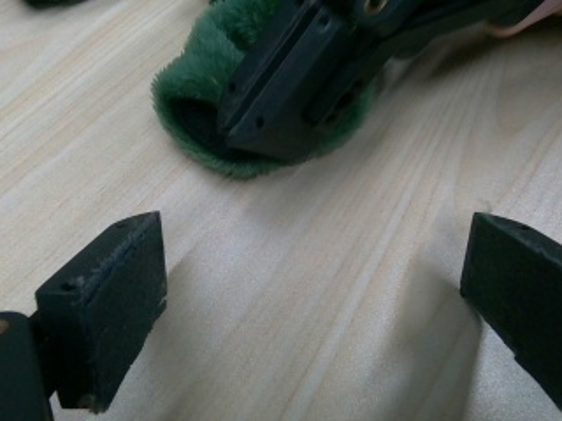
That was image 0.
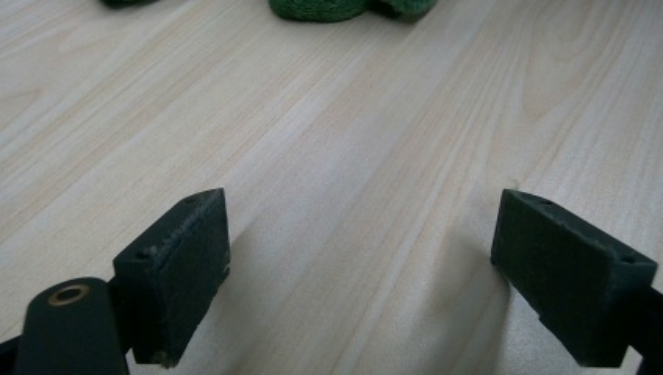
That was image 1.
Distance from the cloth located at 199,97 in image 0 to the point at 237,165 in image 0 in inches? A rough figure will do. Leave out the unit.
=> 1
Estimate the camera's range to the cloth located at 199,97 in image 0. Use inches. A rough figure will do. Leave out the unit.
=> 4
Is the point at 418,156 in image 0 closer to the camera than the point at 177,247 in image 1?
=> no
